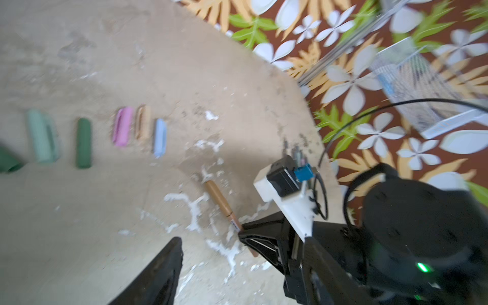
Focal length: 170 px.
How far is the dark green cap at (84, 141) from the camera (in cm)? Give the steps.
Physical span ≈ 5.9 cm
Endpoints: (84, 118), (84, 168)
Span in pixels = 168 − 118 = 50 px
Depth = focal length × physical span ÷ span in pixels = 170 × 5.9 ÷ 50 = 20.1 cm
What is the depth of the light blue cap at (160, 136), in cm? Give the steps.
Physical span ≈ 6.1 cm
Endpoints: (159, 157), (161, 118)
Span in pixels = √((161 − 159)² + (157 − 118)²) = 39 px
Depth = focal length × physical span ÷ span in pixels = 170 × 6.1 ÷ 39 = 26.6 cm
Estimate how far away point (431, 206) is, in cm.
12.4
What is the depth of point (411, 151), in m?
0.569
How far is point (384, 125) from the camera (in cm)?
62.9
